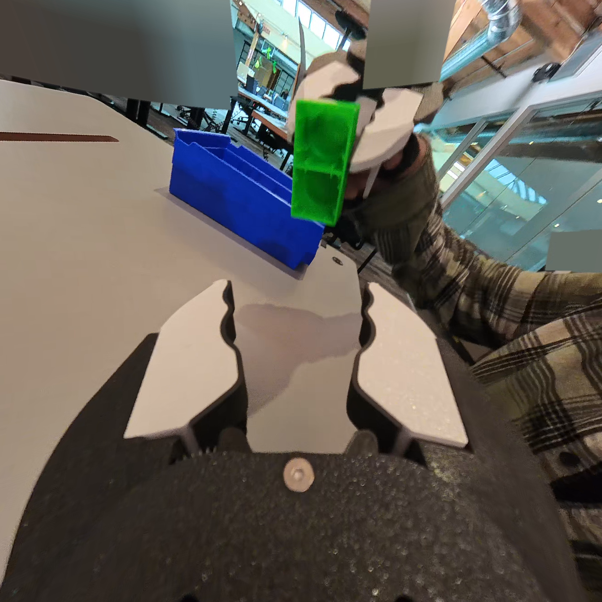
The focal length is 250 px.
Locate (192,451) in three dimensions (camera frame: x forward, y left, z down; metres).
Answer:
(0.064, 0.027, 0.038)

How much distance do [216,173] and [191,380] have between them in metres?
0.423

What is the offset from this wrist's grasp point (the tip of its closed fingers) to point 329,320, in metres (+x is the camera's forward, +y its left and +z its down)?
(0.279, -0.048, 0.042)

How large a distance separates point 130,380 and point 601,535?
32.9cm

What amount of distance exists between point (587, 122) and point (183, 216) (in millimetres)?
4391

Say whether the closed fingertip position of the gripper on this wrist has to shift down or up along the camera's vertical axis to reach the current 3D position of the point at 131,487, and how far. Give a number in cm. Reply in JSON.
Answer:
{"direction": "down", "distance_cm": 4.7}

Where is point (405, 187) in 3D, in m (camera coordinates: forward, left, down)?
(0.253, -0.105, -0.114)

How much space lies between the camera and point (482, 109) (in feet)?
12.813

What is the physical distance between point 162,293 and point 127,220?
139 millimetres

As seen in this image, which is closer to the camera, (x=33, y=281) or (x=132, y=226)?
(x=33, y=281)

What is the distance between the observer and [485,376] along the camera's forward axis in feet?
1.123

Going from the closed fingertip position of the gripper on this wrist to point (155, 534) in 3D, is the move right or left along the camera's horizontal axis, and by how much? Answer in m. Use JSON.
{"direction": "left", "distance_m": 0.023}

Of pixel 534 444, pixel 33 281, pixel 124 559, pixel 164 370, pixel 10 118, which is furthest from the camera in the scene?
pixel 10 118

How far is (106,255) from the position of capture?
0.277 meters

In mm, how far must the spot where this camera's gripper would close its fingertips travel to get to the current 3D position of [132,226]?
303

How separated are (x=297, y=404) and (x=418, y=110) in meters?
0.268

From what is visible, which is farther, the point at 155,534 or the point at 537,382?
the point at 537,382

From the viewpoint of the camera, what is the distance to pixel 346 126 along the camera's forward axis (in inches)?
5.53

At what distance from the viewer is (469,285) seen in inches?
16.01

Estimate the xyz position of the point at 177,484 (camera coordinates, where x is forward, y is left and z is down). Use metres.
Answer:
(0.047, 0.023, 0.034)

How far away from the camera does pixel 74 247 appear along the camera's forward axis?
10.31 inches

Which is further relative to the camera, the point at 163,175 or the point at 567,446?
the point at 163,175

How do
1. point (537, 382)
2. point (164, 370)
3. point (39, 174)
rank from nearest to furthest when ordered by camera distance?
1. point (164, 370)
2. point (537, 382)
3. point (39, 174)

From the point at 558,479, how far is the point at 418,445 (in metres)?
0.288

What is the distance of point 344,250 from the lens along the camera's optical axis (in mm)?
3334

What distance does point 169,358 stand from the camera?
0.079 meters

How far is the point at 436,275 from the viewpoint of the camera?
39.6cm
